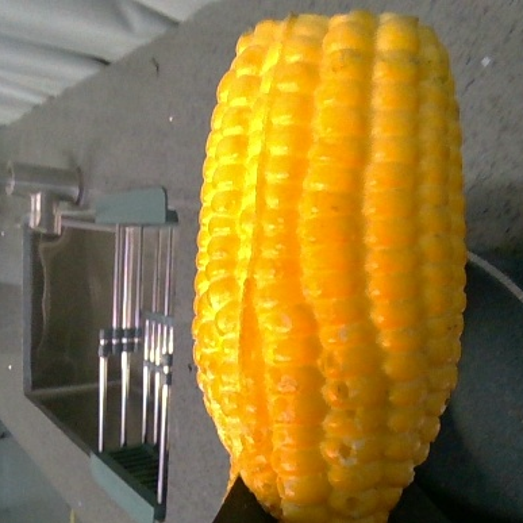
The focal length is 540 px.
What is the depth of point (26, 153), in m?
0.942
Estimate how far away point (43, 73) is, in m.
0.692
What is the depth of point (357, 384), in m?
0.072
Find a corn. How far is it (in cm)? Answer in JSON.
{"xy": [333, 253], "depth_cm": 7.2}
